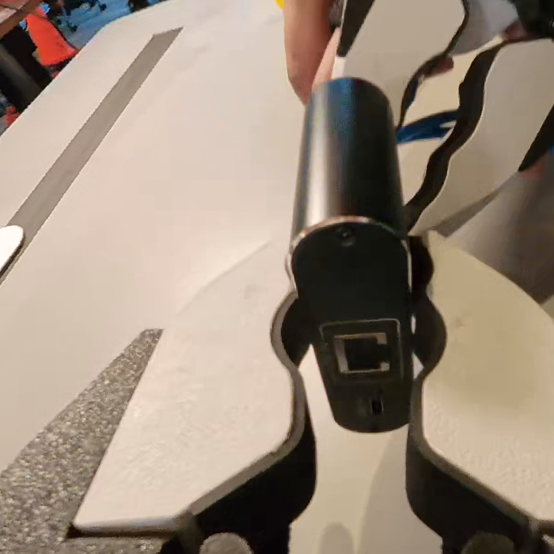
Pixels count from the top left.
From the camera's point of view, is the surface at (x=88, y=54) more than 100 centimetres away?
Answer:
no
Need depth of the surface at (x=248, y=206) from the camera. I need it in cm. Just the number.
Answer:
32.4
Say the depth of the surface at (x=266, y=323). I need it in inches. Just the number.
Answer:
3.8
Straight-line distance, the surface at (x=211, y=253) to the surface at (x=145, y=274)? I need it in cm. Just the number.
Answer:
4.5
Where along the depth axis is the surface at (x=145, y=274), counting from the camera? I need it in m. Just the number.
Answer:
0.324
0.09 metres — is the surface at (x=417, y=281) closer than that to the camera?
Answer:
no
